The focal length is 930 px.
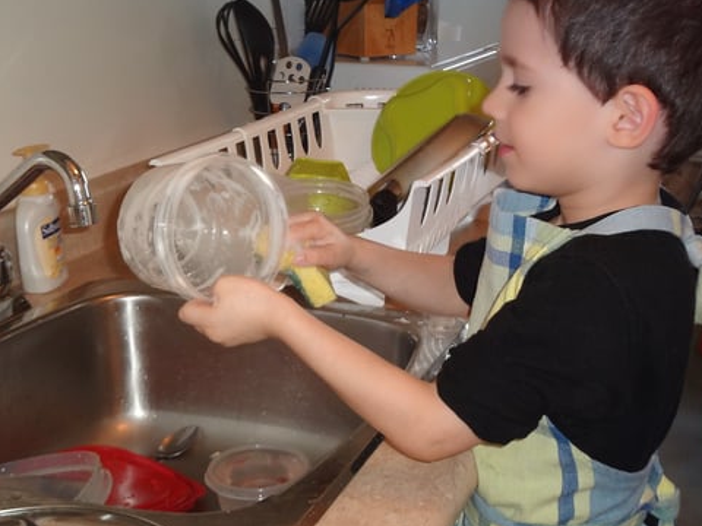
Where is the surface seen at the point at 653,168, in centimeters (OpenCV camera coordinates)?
(28, -9, 86)

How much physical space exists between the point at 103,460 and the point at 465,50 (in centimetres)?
211

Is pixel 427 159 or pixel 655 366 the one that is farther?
pixel 427 159

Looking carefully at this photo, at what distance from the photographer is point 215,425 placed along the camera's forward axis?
1.27 meters

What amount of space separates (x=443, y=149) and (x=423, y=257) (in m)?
0.37

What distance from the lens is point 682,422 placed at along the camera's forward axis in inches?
117

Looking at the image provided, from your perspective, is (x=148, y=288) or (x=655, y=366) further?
(x=148, y=288)

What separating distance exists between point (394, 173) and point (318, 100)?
0.33 meters

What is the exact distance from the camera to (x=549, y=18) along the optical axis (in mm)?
784

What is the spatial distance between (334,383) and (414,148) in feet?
2.52

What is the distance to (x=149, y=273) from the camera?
90cm

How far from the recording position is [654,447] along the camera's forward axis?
893mm

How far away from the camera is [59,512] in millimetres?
686

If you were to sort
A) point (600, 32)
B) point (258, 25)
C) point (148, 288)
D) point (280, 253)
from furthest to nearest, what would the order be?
point (258, 25), point (148, 288), point (280, 253), point (600, 32)

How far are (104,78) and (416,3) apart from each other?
34.9 inches

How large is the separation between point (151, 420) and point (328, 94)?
720mm

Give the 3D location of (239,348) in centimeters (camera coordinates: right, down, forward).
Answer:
(-15, 11, 125)

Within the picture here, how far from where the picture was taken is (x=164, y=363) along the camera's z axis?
1293mm

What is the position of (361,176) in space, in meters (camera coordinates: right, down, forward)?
(0.02, -0.16, 1.68)

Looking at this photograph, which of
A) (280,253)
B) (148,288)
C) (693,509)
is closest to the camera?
(280,253)

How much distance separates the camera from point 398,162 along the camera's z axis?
144 centimetres

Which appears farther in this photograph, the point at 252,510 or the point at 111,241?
the point at 111,241

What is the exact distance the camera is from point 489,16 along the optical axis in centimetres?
315
